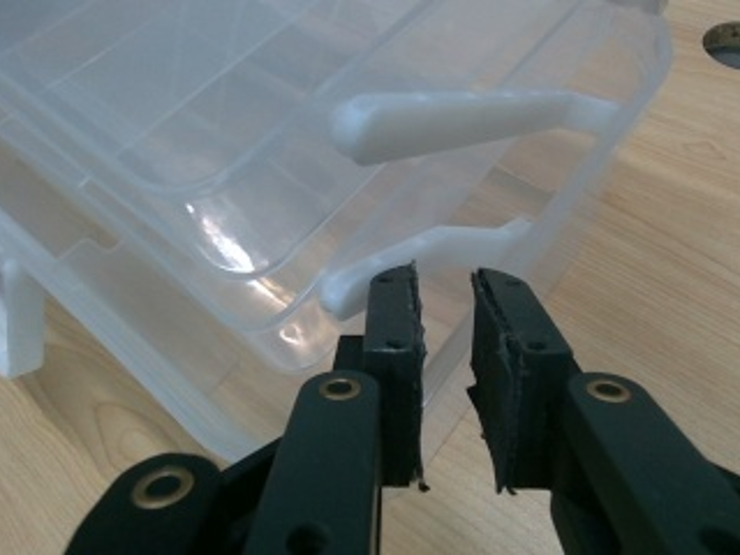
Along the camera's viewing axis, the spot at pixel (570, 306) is 0.219 meters out.
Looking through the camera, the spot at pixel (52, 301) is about 0.257 meters away.
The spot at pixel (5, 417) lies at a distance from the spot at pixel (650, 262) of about 0.296 meters.
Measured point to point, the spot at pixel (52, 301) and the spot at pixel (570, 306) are 0.249 meters apart.
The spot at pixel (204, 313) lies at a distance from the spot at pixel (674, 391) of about 0.205 meters.
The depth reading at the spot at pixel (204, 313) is 0.237 meters.
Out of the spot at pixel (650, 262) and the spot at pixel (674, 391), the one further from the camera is the spot at pixel (650, 262).
